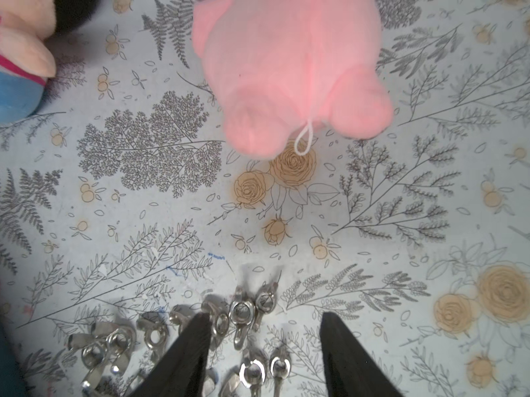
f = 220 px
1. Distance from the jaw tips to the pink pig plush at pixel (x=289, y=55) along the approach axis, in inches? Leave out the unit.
2.4
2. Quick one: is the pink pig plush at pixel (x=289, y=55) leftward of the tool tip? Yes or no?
no
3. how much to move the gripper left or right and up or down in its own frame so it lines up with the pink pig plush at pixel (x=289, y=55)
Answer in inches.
right 0.4 / up 3.8
